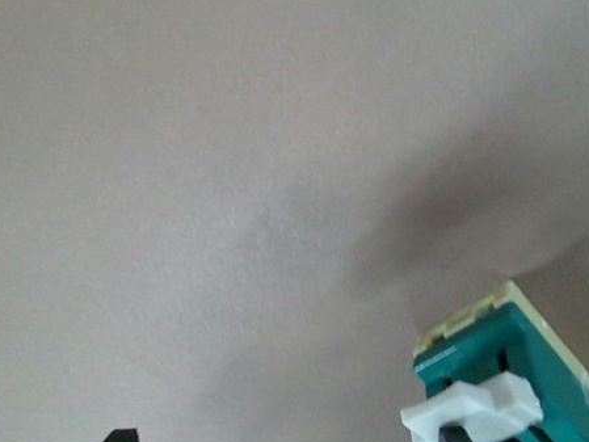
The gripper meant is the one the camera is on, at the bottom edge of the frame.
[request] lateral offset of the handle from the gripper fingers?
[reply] 5.5 cm to the right.
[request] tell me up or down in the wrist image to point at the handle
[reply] Up.
